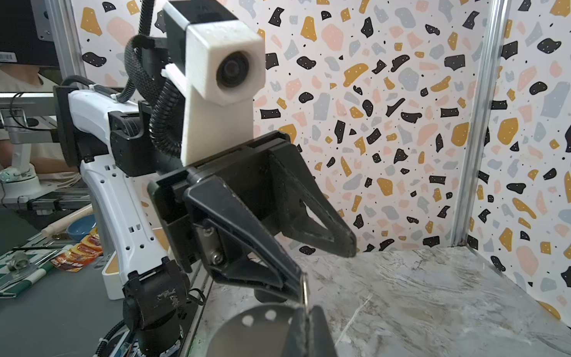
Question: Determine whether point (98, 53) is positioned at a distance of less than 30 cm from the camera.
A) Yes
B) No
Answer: B

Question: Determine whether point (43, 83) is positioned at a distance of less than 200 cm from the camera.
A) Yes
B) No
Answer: A

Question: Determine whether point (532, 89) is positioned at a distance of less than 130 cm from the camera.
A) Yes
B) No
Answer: A

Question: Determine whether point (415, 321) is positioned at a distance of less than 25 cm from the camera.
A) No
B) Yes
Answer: A

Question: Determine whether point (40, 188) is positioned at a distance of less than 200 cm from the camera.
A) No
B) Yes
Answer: B

